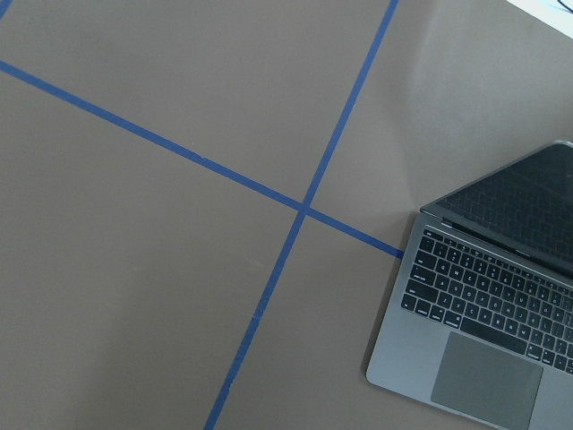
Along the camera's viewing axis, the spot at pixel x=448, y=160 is 539mm out.
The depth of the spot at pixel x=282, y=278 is 485mm.
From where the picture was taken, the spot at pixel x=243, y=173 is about 492mm away.
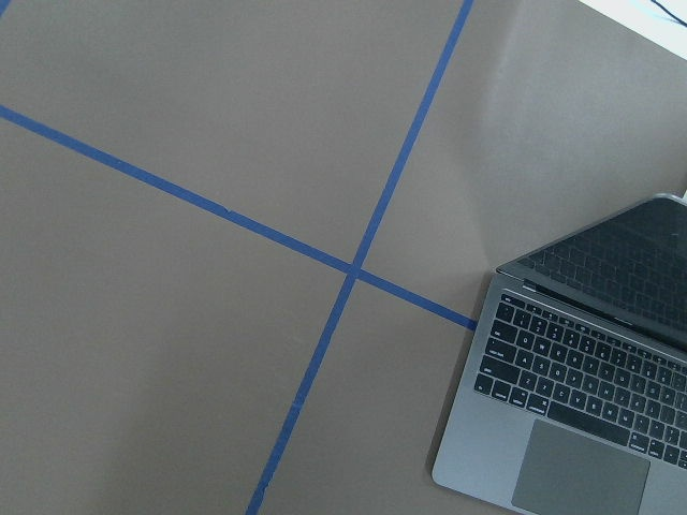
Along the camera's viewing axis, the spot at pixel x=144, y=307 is 454mm out.
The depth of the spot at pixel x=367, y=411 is 475mm.
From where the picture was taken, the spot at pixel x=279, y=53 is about 506mm away.
